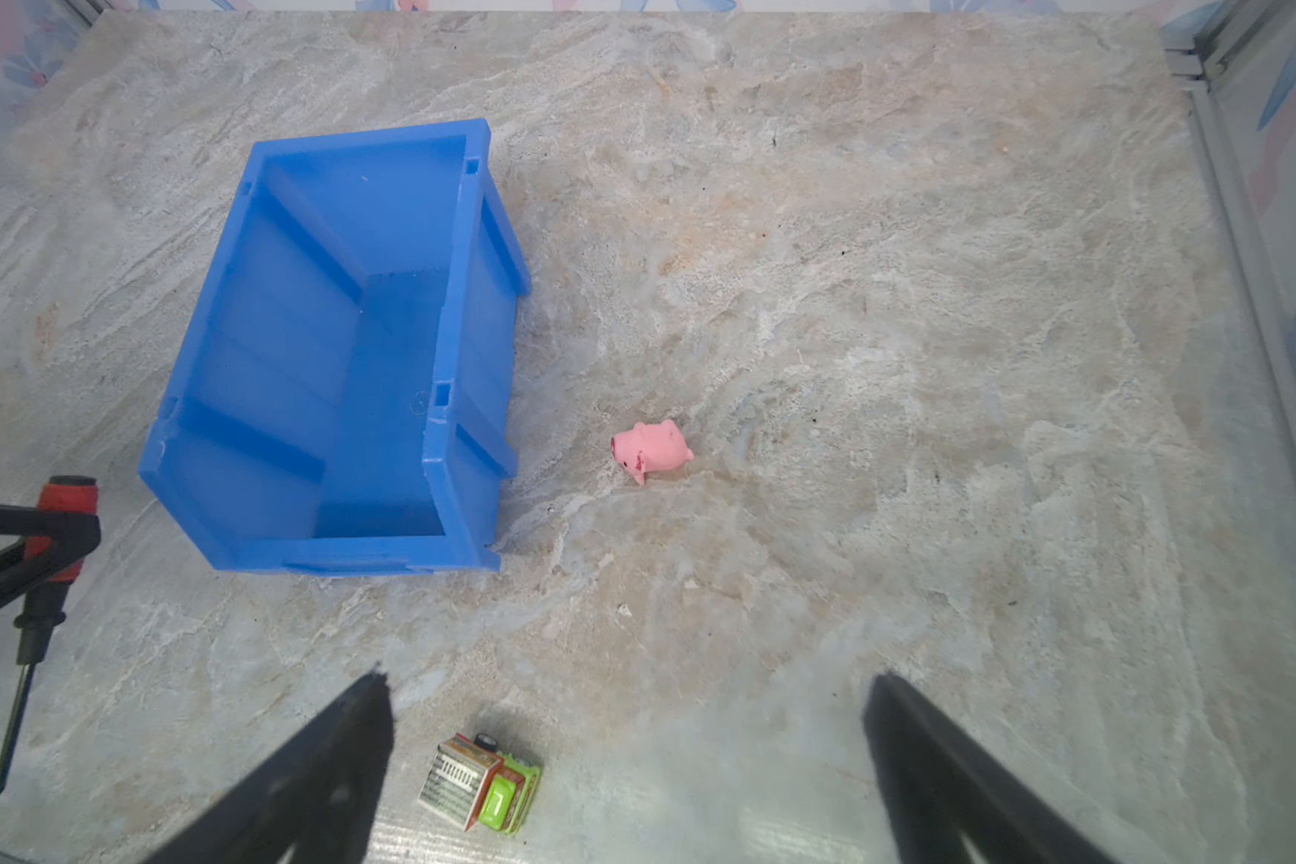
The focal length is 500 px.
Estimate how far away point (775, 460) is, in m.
0.324
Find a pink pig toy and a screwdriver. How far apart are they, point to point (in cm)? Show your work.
Pink pig toy: at (650, 447), depth: about 30.5 cm
Screwdriver: at (72, 494), depth: about 22.2 cm
Offset across the image: about 25.9 cm
Depth offset = 30.5 - 22.2 = 8.3 cm
Distance = sqrt(offset across the image^2 + depth offset^2) = sqrt(25.9^2 + 8.3^2) = 27.2 cm
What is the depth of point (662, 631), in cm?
29.5
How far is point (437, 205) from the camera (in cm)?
34.5
